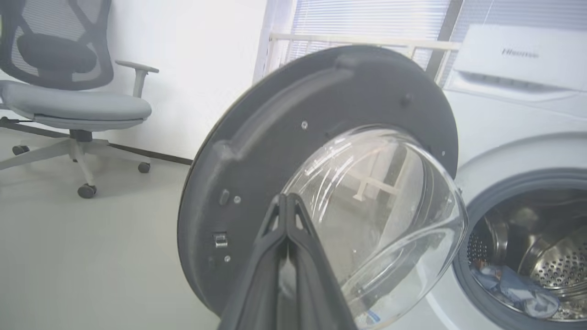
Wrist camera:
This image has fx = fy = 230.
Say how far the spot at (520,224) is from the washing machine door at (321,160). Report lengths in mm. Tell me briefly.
Around 713 millimeters, point to point.
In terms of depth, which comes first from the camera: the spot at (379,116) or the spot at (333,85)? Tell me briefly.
The spot at (333,85), by the look of it.
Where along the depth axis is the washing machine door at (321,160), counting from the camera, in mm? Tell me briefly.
Roughly 206 millimeters.
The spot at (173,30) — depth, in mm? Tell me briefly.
Maybe 1166 millimeters.
